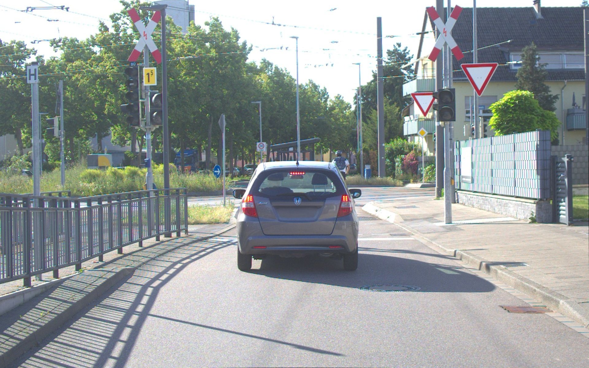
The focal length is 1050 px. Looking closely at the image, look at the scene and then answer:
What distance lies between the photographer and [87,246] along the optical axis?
14.0 m

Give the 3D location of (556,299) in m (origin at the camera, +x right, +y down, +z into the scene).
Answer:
(2.79, 1.26, 11.12)

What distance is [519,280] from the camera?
12889 millimetres

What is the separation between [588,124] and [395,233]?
152 ft

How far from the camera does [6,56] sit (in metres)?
78.3

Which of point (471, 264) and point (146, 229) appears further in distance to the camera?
point (146, 229)

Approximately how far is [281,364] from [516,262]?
750cm

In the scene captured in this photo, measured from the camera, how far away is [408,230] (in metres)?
23.3

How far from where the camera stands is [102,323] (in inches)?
394

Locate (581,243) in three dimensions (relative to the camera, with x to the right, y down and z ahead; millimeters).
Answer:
(4602, 1009, 16744)

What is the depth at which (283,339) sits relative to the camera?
9174mm

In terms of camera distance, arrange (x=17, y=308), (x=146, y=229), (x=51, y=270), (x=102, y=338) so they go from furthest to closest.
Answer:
(x=146, y=229) → (x=51, y=270) → (x=17, y=308) → (x=102, y=338)

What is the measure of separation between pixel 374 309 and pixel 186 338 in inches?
102

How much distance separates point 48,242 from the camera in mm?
11708

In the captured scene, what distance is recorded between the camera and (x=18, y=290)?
1101cm

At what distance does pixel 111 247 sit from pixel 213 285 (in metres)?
3.00

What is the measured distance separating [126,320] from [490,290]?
187 inches

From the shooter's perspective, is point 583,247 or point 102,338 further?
point 583,247

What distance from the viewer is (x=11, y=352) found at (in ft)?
25.9

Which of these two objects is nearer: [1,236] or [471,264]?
[1,236]

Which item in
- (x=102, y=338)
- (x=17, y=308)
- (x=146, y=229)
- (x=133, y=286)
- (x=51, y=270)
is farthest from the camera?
(x=146, y=229)

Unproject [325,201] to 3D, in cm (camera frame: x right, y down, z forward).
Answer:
(43, 27, 1371)

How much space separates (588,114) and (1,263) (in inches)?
2360
